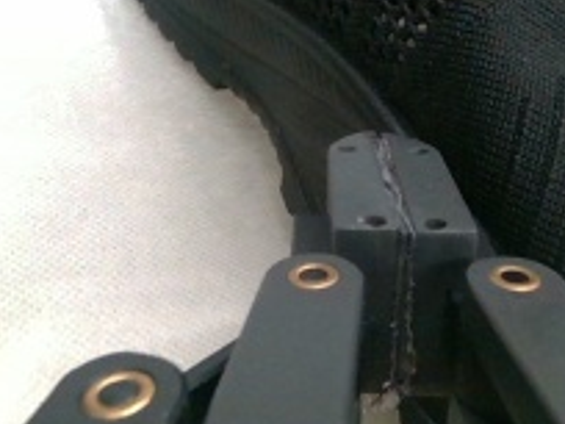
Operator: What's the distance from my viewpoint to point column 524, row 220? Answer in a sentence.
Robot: The distance between the lens and point column 524, row 220 is 11.9 cm.
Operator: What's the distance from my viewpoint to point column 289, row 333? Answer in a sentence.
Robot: The distance between the lens and point column 289, row 333 is 6.8 cm.
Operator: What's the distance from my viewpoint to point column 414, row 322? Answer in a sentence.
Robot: The distance between the lens and point column 414, row 322 is 8.9 cm.
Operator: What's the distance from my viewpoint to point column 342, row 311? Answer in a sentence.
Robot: The distance between the lens and point column 342, row 311 is 7.1 cm.
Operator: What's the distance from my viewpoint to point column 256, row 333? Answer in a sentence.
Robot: The distance between the lens and point column 256, row 333 is 6.9 cm.
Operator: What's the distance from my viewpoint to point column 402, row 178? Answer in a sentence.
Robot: The distance between the lens and point column 402, row 178 is 10.4 cm.
